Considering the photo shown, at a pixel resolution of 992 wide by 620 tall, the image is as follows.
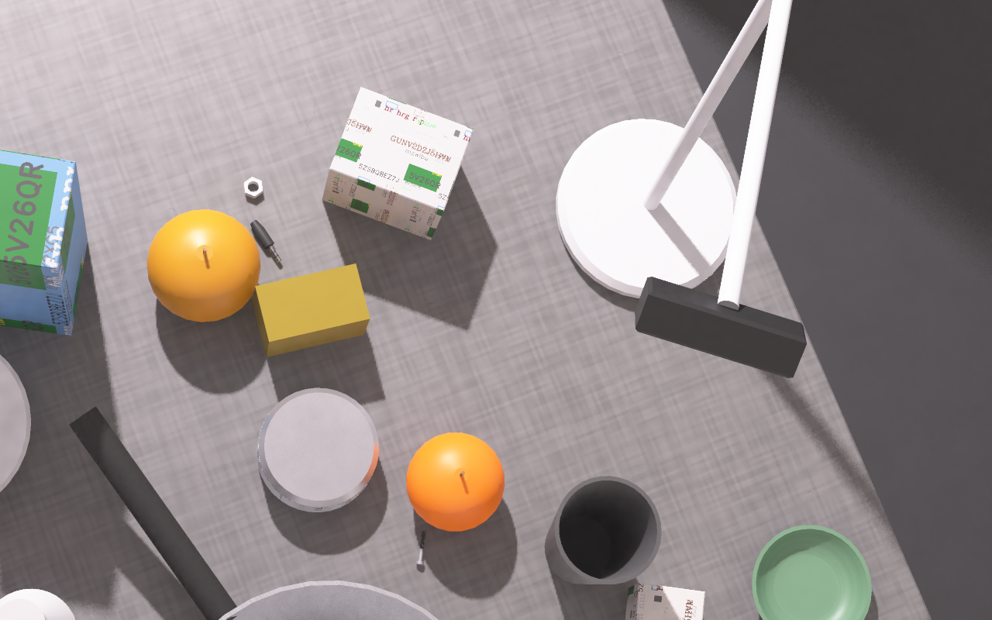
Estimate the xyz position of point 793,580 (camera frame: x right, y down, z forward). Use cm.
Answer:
(21.7, 19.7, 157.7)

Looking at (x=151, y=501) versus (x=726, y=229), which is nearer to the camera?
(x=151, y=501)

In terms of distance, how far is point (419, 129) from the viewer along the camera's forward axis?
5.030 ft

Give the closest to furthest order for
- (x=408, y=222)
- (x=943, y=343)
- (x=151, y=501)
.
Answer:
1. (x=151, y=501)
2. (x=408, y=222)
3. (x=943, y=343)

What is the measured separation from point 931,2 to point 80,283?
54.01 inches

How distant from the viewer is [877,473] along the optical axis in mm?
2454

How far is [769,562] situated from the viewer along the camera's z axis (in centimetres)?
157.2

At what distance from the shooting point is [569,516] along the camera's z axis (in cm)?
155.6

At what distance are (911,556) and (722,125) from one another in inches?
21.25

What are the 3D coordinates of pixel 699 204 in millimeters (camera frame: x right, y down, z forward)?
(152, -79, 1617)

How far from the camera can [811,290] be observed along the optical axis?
249.2 centimetres

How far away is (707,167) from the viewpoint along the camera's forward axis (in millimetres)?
1625

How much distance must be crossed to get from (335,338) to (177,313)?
0.383 ft

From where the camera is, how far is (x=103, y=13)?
1.60m

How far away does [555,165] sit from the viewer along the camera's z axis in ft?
5.34

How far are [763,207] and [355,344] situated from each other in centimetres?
103.0

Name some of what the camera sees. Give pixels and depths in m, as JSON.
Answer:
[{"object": "nut", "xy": [253, 181], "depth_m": 1.585}, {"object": "cup", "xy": [603, 532], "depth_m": 1.565}]

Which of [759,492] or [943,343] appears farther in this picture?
[943,343]
